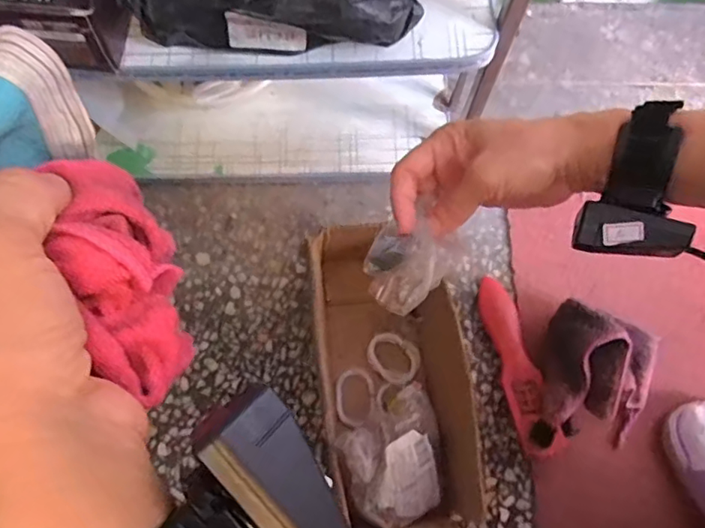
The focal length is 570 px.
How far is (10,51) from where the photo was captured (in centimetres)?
23.5

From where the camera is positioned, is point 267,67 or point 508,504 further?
point 508,504

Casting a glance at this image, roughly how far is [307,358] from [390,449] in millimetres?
159

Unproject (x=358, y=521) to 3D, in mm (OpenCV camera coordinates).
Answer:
(5, 215, 478)

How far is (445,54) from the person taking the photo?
0.444m

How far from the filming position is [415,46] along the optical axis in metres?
0.446

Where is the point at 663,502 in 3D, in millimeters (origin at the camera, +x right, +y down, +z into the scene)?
(307, 236, 565)

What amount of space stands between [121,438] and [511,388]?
0.468 metres

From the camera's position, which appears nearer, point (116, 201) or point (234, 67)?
point (116, 201)

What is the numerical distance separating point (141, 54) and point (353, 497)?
0.395 meters

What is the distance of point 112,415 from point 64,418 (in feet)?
0.070

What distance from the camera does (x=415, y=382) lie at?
1.917ft

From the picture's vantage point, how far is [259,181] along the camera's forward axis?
652 mm

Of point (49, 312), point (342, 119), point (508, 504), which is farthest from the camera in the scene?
point (342, 119)

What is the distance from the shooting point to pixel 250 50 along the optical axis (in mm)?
438

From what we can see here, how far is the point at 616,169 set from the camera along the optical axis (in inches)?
14.89

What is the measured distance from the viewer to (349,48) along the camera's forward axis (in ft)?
1.447

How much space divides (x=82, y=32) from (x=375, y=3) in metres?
0.202

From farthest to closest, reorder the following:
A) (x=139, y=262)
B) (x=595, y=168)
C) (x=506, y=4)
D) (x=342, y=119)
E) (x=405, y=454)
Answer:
(x=342, y=119) > (x=405, y=454) > (x=506, y=4) > (x=595, y=168) > (x=139, y=262)

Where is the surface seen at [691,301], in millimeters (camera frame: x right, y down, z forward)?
(362, 41, 613)

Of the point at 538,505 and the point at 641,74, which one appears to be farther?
the point at 641,74

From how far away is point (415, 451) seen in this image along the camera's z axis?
49.9cm

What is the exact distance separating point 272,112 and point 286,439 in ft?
1.723
